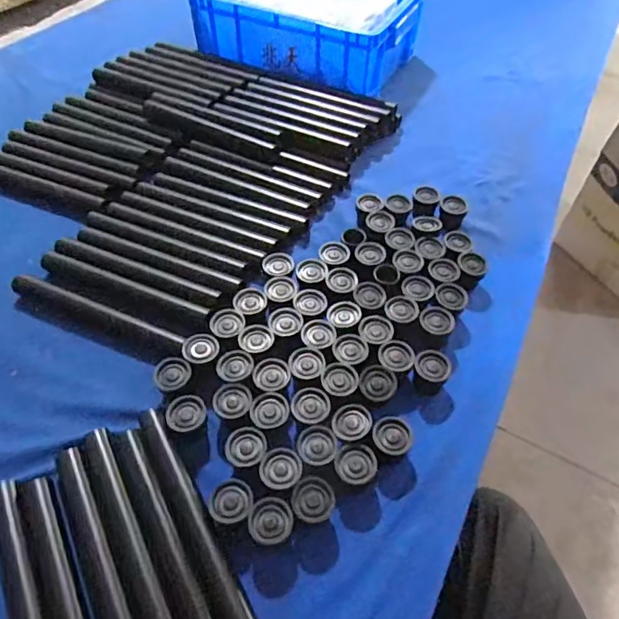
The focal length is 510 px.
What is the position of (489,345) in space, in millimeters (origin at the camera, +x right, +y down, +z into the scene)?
(191, 38, 543)

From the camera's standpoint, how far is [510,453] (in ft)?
3.836

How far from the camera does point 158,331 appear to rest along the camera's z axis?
1.751 ft

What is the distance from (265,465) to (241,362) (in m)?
0.105

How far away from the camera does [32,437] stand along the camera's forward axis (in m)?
0.488

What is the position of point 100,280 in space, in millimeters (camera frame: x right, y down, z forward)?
(-233, -33, 578)

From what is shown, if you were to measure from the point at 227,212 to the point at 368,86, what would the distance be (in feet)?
1.115

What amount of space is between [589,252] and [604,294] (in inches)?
5.04

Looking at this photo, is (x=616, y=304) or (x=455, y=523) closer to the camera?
(x=455, y=523)

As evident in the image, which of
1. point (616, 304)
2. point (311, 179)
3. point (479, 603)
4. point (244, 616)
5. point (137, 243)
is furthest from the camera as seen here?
point (616, 304)

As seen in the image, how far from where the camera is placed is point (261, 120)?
0.735 metres

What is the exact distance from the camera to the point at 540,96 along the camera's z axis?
2.733ft

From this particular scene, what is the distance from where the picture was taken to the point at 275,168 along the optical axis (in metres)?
0.699

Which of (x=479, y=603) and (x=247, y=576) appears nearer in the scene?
(x=247, y=576)

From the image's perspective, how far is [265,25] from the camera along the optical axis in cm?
80.2

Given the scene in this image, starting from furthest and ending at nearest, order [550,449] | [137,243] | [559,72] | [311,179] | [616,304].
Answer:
[616,304] → [550,449] → [559,72] → [311,179] → [137,243]

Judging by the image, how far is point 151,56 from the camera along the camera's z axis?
0.849 metres

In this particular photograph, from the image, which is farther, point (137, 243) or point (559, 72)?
point (559, 72)

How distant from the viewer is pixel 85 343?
1.788 feet

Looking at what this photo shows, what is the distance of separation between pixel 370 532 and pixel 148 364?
0.863 feet

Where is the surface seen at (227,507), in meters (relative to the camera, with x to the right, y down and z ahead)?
(-0.065, 0.159, 0.418)

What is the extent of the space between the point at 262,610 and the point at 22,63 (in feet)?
3.041

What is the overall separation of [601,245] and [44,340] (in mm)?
1383
